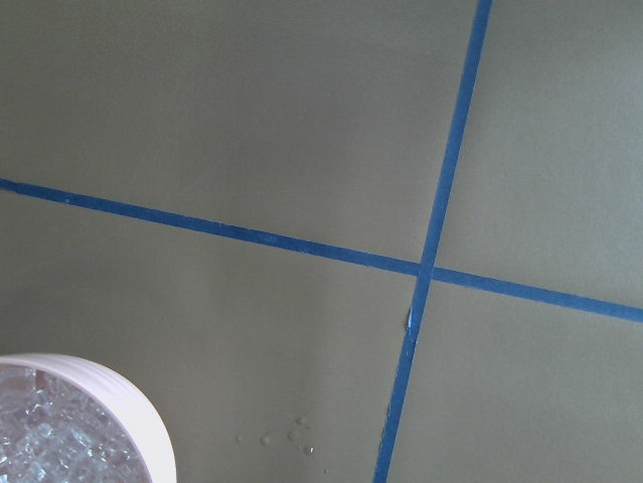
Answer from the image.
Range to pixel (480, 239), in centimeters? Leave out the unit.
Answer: 34.8
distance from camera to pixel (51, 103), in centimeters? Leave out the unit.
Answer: 37.3
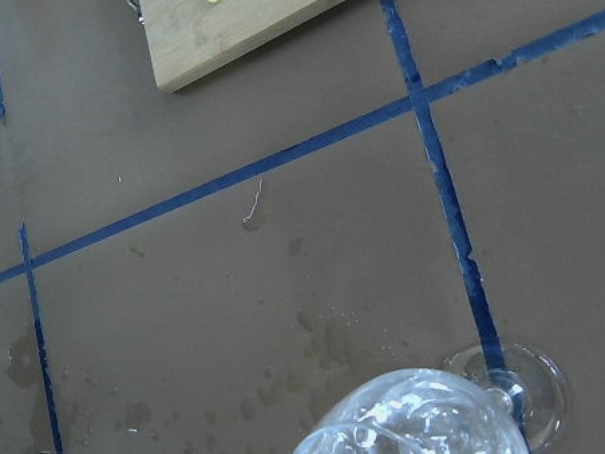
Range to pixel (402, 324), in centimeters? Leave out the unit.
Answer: 39.6
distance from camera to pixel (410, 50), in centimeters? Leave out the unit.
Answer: 39.9
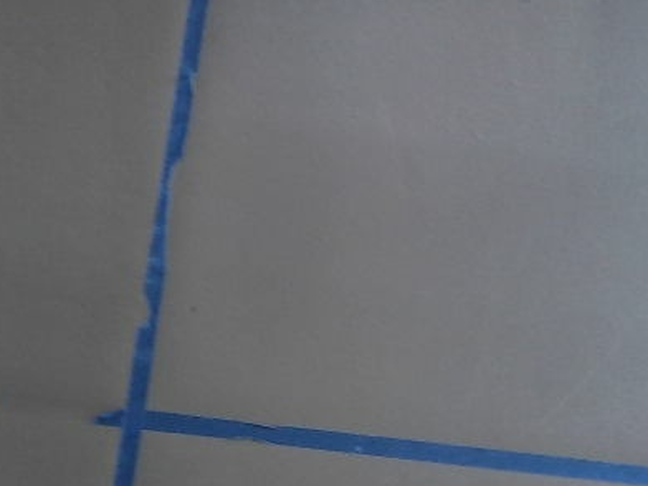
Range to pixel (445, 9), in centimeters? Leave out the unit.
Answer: 41.6
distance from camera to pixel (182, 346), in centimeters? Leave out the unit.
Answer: 38.0
